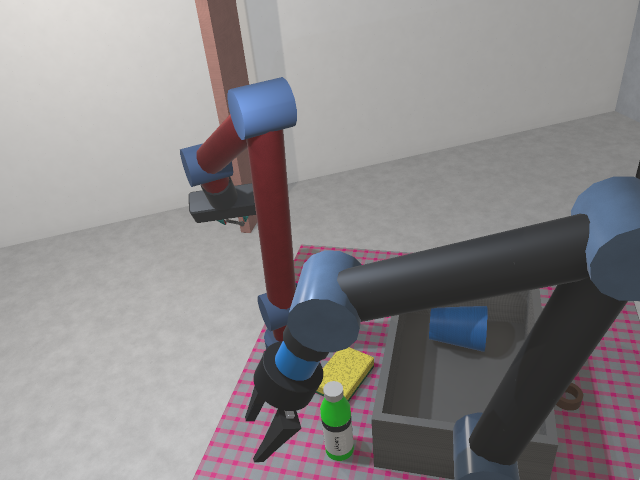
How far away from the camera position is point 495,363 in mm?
1059

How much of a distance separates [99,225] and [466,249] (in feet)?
9.264

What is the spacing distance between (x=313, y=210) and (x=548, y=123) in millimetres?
1690

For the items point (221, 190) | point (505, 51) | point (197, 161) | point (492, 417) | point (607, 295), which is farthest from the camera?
point (505, 51)

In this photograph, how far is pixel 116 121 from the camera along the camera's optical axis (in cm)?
277.5

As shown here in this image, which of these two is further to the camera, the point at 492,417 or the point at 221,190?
the point at 221,190

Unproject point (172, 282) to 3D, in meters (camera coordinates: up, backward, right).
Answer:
(-0.193, -2.573, -0.671)

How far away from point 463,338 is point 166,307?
166.7cm

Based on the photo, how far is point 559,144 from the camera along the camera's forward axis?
335.2cm

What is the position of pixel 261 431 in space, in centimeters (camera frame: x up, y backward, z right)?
(-33.3, -98.3, -10.2)

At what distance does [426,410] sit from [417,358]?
0.122 metres

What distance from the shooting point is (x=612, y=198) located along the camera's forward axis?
1.627 feet

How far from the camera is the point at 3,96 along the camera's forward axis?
101.13 inches

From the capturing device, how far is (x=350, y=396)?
1022 mm

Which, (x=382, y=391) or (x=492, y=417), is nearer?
(x=492, y=417)

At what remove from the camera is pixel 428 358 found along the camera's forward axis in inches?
42.67

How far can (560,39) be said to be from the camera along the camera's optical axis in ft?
10.727

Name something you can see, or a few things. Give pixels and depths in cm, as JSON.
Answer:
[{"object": "cup", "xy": [459, 326], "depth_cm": 105.1}, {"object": "bottle", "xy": [336, 422], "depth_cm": 86.7}]
